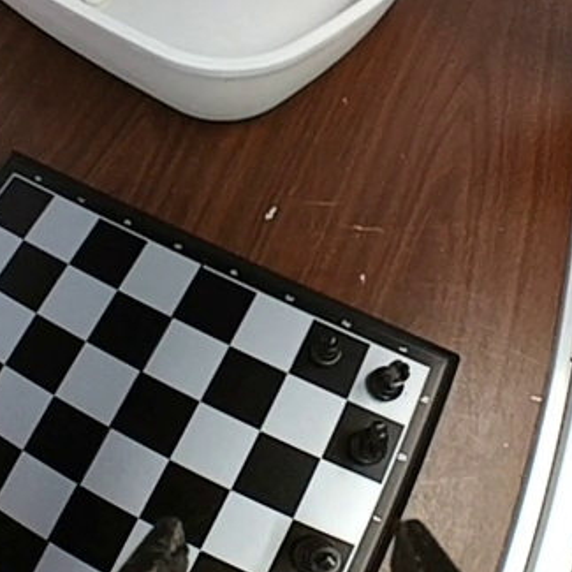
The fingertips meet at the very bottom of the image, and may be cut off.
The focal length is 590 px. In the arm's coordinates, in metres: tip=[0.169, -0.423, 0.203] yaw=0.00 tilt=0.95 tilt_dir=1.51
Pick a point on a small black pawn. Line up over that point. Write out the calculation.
Small black pawn: at (388, 381)
Where the gripper would land: (259, 548)
Offset right in the image ≈ 0.057 m
Offset up in the image ≈ 0.076 m
Image right, in the arm's axes = (cos(yaw), sin(yaw)) = (cos(0.00), sin(0.00)) = (1.000, 0.000)
Image up, in the arm's axes = (-sin(yaw), cos(yaw)) = (0.000, 1.000)
Move = offset right × image right + offset up × image up = 0.057 × (1.000, 0.000) + 0.076 × (0.000, 1.000) = (0.057, 0.076) m
New position = tip + move = (0.169, -0.423) + (0.057, 0.076) = (0.226, -0.347) m
Distance to move = √(0.057² + 0.076²) = 0.095 m
Lined up already (within 0.02 m)? 0.095 ≥ 0.02, so no
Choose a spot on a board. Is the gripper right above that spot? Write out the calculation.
Board: at (87, 377)
Where the gripper would land: (259, 548)
Offset right in the image ≈ -0.085 m
Offset up in the image ≈ 0.076 m
Image right, in the arm's axes = (cos(yaw), sin(yaw)) = (cos(0.00), sin(0.00)) = (1.000, 0.000)
Image up, in the arm's axes = (-sin(yaw), cos(yaw)) = (0.000, 1.000)
Move = offset right × image right + offset up × image up = -0.085 × (1.000, 0.000) + 0.076 × (0.000, 1.000) = (-0.085, 0.076) m
New position = tip + move = (0.169, -0.423) + (-0.085, 0.076) = (0.084, -0.347) m
Distance to move = √((-0.085)² + 0.076²) = 0.114 m
Lined up (within 0.02 m)? 0.114 ≥ 0.02, so no
